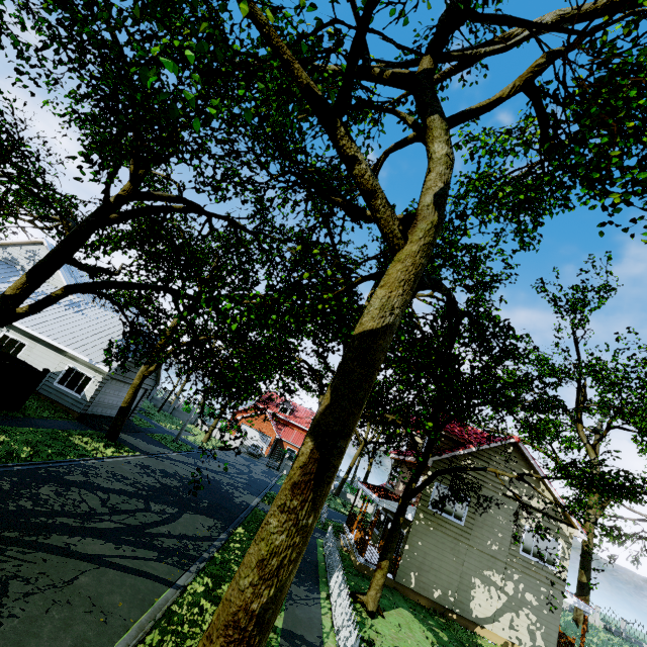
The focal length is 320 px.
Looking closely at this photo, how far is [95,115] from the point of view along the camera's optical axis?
26.1 ft

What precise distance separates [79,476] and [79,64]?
1366 centimetres

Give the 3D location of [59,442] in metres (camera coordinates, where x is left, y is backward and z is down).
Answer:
(11.73, -14.36, 5.27)

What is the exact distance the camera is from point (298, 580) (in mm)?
12102

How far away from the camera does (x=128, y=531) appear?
33.1ft

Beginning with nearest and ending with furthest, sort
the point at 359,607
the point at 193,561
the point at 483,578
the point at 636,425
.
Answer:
the point at 193,561, the point at 359,607, the point at 483,578, the point at 636,425

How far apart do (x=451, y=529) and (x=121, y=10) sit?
22.7 m

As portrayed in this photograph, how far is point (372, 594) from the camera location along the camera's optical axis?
12258 millimetres

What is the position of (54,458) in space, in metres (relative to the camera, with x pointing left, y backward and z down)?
(10.40, -12.49, 5.21)

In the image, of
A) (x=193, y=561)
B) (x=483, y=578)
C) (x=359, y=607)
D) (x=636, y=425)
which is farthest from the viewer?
(x=636, y=425)

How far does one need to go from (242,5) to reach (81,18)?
2969 millimetres

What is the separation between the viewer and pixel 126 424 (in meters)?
23.0

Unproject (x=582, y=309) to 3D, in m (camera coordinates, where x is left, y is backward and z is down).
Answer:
(-24.33, -30.36, -1.28)

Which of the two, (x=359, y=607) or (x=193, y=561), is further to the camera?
(x=359, y=607)

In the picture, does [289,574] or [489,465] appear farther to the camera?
[489,465]

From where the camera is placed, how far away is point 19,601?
5.97 metres

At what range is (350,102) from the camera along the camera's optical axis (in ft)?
39.9

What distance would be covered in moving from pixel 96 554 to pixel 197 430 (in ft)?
106

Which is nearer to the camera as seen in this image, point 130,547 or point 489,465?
point 130,547

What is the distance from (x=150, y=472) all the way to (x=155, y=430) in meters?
12.1

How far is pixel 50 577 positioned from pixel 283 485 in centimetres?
682

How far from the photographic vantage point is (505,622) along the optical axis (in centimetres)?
1571

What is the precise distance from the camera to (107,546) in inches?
348
